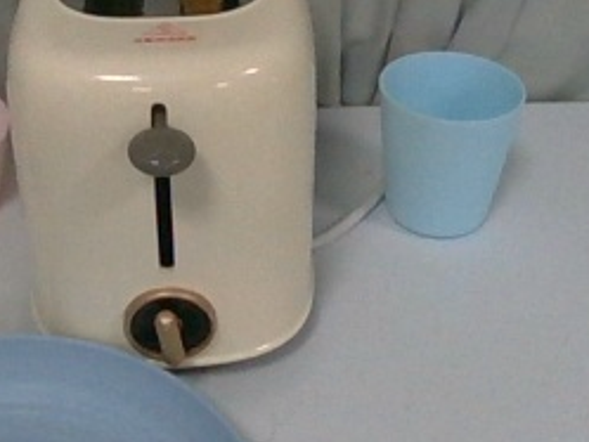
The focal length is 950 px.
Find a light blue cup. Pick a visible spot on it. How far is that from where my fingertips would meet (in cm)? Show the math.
Where the fingertips would meet: at (292, 333), depth ≈ 10.0 cm
Light blue cup: at (445, 98), depth ≈ 54.1 cm
Ahead = object depth - fingertip depth = 54.1 - 10.0 = 44.1 cm
Right of the fingertips ≈ 12.2 cm
Down from the fingertips ≈ -3.6 cm
Total distance = √(ahead² + right² + down²) = √(44.1² + 12.2² + (-3.6)²) = 45.9 cm
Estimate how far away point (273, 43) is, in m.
0.374
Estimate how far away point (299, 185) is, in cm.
40.0
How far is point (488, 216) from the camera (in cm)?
54.1
